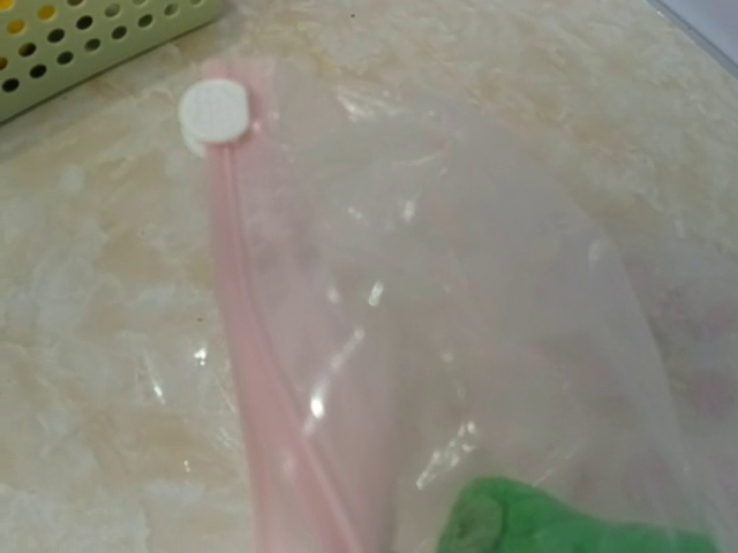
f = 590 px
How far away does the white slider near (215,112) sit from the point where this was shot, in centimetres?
The depth is 28.4 centimetres.
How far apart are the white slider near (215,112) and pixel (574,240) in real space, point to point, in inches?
Somewhere around 7.4 inches.
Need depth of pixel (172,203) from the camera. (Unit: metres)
Roughly 0.262 metres.
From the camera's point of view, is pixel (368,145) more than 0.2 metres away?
yep
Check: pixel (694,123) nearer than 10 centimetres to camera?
nope
